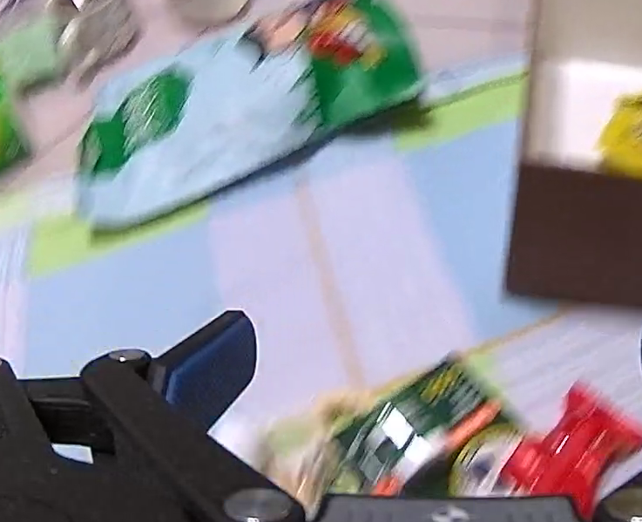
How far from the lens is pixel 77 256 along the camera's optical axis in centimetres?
45.8

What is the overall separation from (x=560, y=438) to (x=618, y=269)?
100mm

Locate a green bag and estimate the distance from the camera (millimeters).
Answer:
[358, 52], 452 millimeters

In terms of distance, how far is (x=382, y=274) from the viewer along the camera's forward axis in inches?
16.12

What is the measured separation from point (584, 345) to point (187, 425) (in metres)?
0.322

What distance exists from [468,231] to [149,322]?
8.58 inches

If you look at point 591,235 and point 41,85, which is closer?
point 591,235

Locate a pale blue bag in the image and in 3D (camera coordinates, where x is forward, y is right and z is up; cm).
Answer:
(199, 139), at (46.5, -9.0, 8.6)

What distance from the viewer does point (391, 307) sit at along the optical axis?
395 mm

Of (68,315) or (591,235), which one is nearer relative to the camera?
(591,235)

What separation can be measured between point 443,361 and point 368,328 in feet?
0.172

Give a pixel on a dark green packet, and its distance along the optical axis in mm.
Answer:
[426,416], 311 mm

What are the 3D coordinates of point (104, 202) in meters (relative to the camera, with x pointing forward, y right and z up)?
(0.465, -0.163, 0.039)

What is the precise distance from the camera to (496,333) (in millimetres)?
372

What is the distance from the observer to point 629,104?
1.431 ft

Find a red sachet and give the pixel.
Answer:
(575, 443)

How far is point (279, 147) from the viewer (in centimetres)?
46.1

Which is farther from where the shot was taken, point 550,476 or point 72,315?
point 72,315

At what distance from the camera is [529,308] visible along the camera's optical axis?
1.238ft

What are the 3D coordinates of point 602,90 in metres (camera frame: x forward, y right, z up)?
(0.479, 0.227, 0.137)

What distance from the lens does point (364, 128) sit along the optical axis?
49.1 cm
